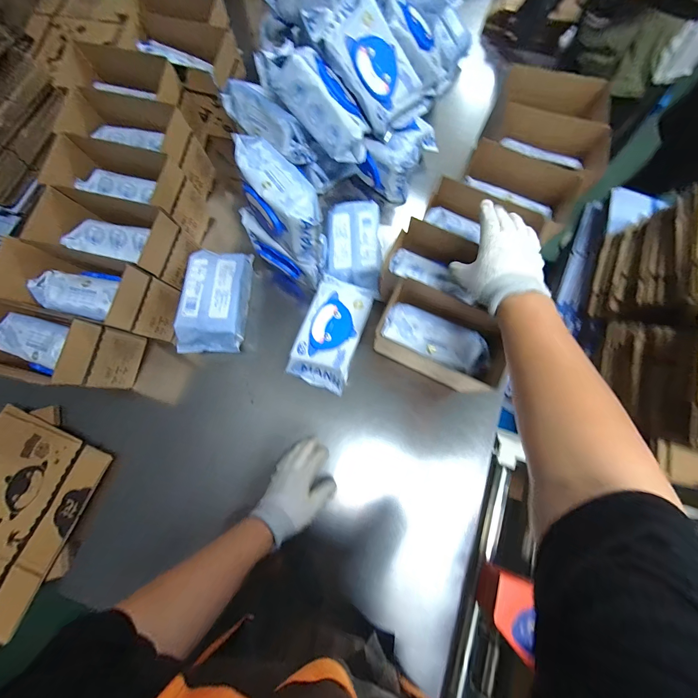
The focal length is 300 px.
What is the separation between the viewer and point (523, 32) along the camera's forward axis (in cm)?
79.6

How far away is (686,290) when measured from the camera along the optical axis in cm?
48.2

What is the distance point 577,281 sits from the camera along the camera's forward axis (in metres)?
0.732

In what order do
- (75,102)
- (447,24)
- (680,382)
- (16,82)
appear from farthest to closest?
(447,24)
(16,82)
(75,102)
(680,382)

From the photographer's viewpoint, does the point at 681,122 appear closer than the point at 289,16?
No

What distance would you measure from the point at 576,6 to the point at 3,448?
1.549 m

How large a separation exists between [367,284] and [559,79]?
0.550 m

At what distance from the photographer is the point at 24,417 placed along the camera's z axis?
53.5 cm

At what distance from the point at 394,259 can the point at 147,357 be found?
51.1 cm

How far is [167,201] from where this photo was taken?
0.530m

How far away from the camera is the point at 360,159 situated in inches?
22.52

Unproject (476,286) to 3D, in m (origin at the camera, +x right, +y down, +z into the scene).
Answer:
(0.162, -0.080, 0.384)

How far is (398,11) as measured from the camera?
1.949 feet

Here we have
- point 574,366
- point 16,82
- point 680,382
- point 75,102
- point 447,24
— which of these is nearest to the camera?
point 574,366

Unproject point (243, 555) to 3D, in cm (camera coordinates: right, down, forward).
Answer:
(-13.4, 26.2, 38.4)

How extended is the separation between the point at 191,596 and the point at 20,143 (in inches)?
35.68

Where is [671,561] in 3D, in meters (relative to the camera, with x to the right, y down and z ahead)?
(0.194, 0.128, 0.183)

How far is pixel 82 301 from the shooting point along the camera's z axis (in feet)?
1.606

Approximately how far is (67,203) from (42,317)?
19.5 cm

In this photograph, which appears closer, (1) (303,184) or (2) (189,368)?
(1) (303,184)

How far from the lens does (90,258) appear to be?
566 millimetres

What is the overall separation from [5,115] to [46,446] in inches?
25.22
